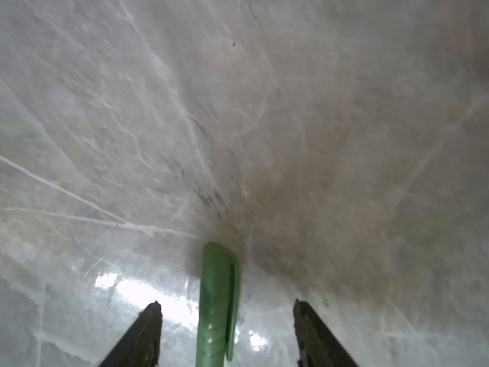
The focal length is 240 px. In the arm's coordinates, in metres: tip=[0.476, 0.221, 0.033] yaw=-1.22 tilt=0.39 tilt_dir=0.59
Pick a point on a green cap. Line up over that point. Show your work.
Green cap: at (217, 307)
Going straight down, the gripper lands at: (225, 299)
Error right in the image ~ -0.003 m
Error up in the image ~ -0.003 m
Image right, in the arm's axes = (cos(yaw), sin(yaw)) = (cos(-1.22), sin(-1.22)) = (0.344, -0.939)
Image up, in the arm's axes = (-sin(yaw), cos(yaw)) = (0.939, 0.344)
Move = error right * image right + error up * image up = -0.003 * (0.344, -0.939) + (-0.003) * (0.939, 0.344) = (-0.004, 0.002) m
Goal = tip + move = (0.476, 0.221) + (-0.004, 0.002) = (0.472, 0.223) m
Distance to move = sqrt((-0.004)**2 + 0.002**2) = 0.004 m
Lined up to begin with (within 0.02 m)? 0.004 < 0.02, so yes
